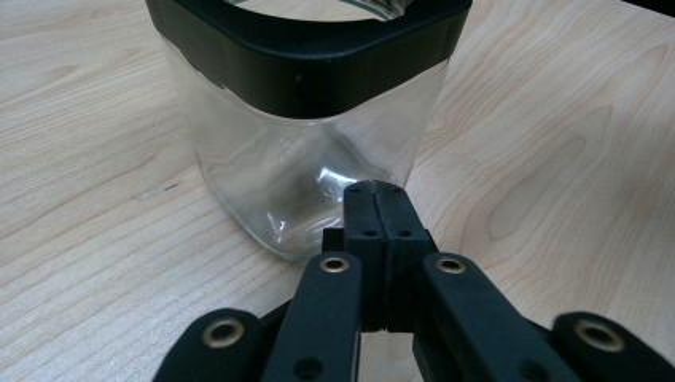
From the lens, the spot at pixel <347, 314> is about 61mm away.
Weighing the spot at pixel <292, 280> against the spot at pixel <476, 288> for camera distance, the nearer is the spot at pixel <476, 288>.
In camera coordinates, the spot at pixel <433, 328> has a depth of 74mm.
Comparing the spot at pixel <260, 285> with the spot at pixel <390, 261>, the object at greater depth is the spot at pixel <260, 285>.
